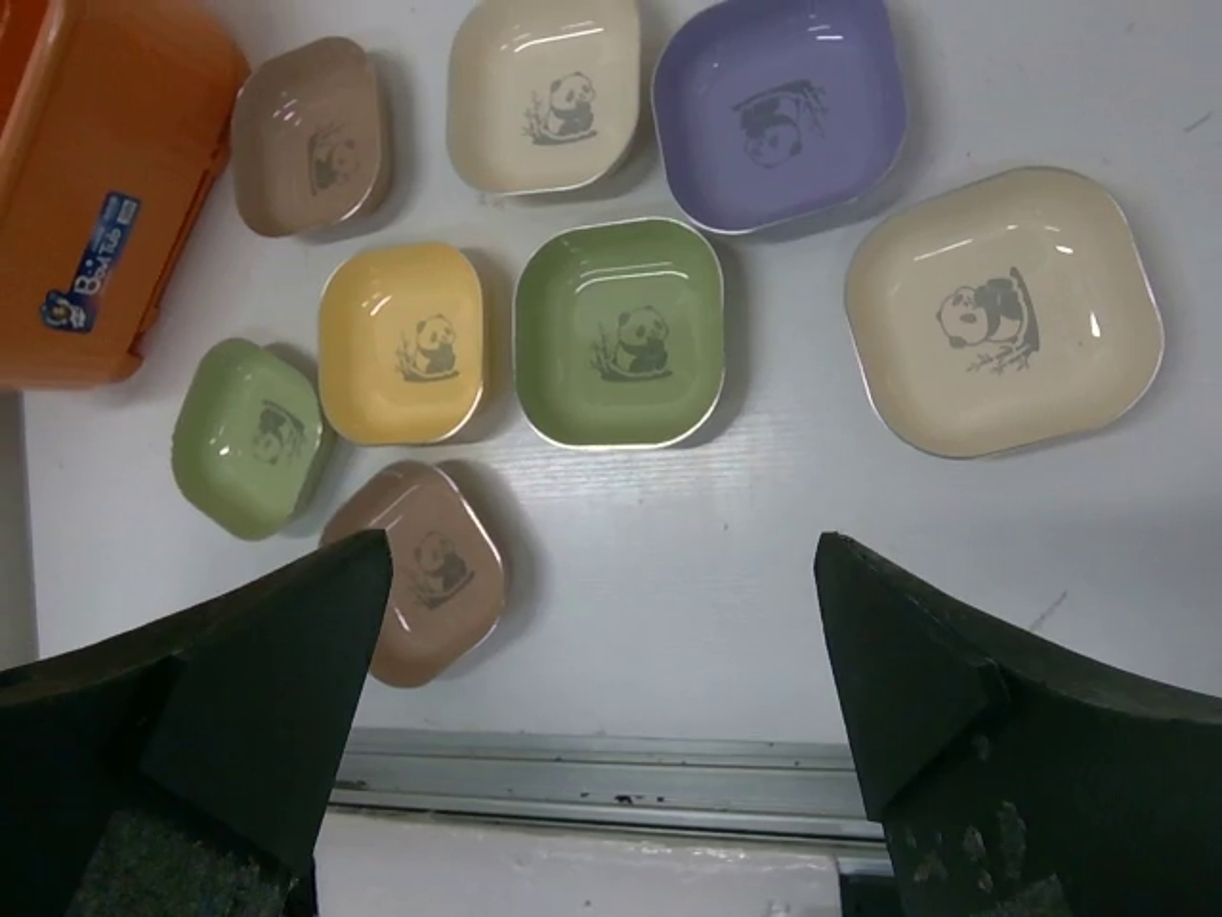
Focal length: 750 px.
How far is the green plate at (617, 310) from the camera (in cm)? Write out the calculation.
Real size ≈ 14.2 cm
Edge pixels: (620, 224), (620, 446)
Size in the image = 446 - 224 = 222 px
Depth = focal length * real size / size in the image = 750 * 14.2 / 222 = 48.0 cm
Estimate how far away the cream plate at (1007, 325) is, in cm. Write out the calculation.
Real size ≈ 15.0 cm
Edge pixels: (959, 190), (1043, 440)
Size in the image = sqrt((1043 - 959)^2 + (440 - 190)^2) = 264 px
Depth = focal length * real size / size in the image = 750 * 15.0 / 264 = 42.6 cm
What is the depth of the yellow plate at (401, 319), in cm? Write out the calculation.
Real size ≈ 14.3 cm
Edge pixels: (401, 247), (401, 444)
Size in the image = 444 - 247 = 197 px
Depth = focal length * real size / size in the image = 750 * 14.3 / 197 = 54.4 cm
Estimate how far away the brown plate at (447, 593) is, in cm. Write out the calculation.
Real size ≈ 14.6 cm
Edge pixels: (382, 471), (453, 661)
Size in the image = sqrt((453 - 382)^2 + (661 - 471)^2) = 203 px
Depth = focal length * real size / size in the image = 750 * 14.6 / 203 = 53.9 cm
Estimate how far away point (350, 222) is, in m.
0.581
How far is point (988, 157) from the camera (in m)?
0.428
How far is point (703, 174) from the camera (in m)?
0.478
